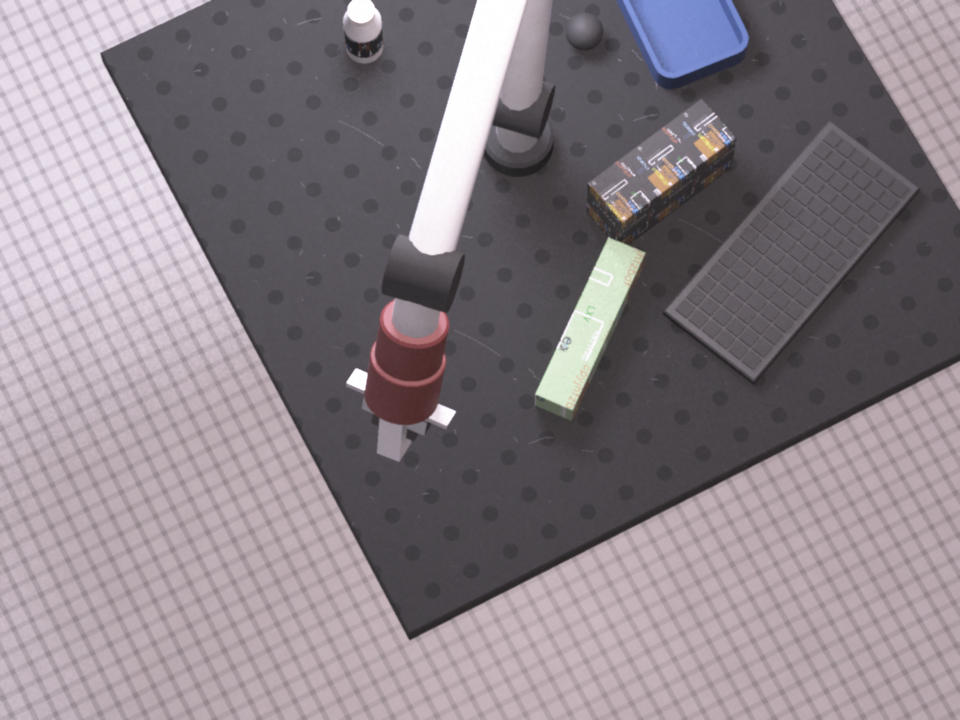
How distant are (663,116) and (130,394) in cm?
100.3

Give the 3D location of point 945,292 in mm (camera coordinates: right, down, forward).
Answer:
(522, -76, 3951)

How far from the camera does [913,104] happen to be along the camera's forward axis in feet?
15.80

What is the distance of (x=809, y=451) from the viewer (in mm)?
4656

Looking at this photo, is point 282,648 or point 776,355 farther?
point 282,648

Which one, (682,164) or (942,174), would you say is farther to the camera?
(942,174)

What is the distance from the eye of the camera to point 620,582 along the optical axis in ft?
15.09

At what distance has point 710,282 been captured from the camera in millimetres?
3939

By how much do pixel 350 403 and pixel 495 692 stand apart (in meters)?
0.76

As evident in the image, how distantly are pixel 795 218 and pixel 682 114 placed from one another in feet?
0.58

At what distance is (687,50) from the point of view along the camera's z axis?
13.271ft

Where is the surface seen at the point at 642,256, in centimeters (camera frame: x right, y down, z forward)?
(18.1, -11.5, 392.6)

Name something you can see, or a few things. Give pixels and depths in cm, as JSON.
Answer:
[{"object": "keyboard", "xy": [791, 252], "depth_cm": 394.9}]

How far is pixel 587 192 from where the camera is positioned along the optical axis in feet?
12.88

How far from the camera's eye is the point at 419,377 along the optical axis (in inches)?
140.86

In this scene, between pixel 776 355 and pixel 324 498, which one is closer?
pixel 776 355

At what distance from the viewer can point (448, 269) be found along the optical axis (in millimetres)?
3479

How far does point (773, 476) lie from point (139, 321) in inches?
34.33
